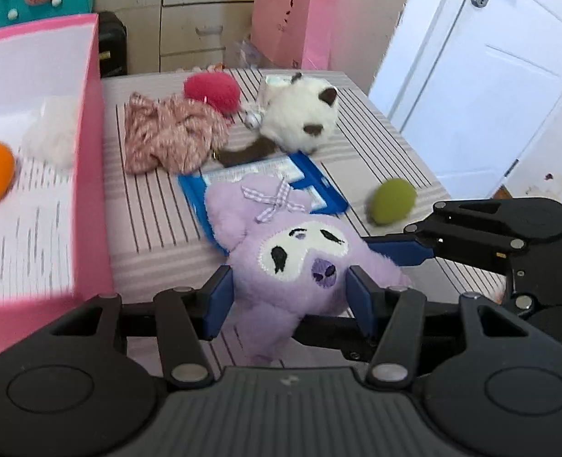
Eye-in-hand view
Prompt: distance from camera to pixel (x=211, y=25)?
Options: 379 mm | 1643 mm | 618 mm | 1008 mm
Response: 1008 mm

Prompt: distance from camera to pixel (x=472, y=274)?
Options: 306 mm | 175 mm
Response: 306 mm

Prompt: distance from camera to pixel (x=217, y=157)?
Options: 161 mm | 315 mm
Response: 315 mm

Prompt: distance from camera to pixel (x=220, y=116)?
Options: 335 mm | 221 mm
Response: 335 mm

